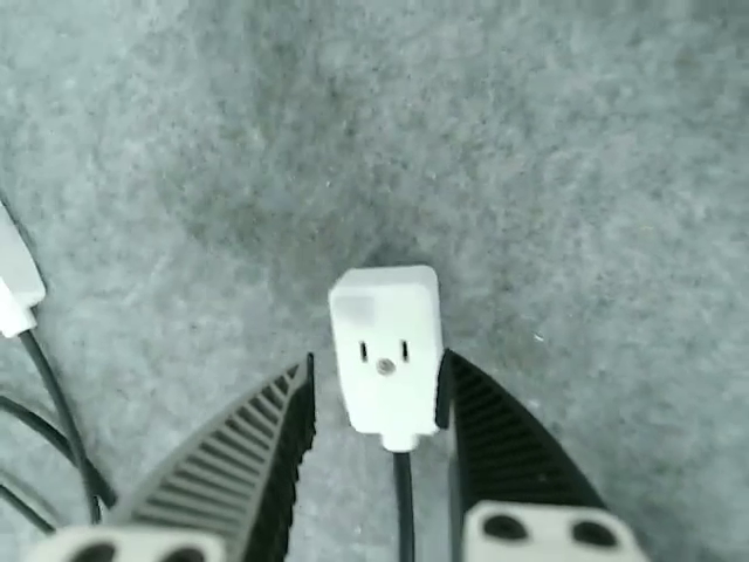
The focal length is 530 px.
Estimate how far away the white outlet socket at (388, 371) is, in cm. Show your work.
Physical span ~ 6.3 cm
Edge pixels: (381, 267), (395, 452)
Span in the image = sqrt((395 - 381)**2 + (452 - 267)**2) = 186 px
Depth = focal length * physical span / span in the image = 530 * 6.3 / 186 = 18.0 cm
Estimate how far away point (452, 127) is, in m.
0.15
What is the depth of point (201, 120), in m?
0.17
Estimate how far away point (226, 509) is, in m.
0.08
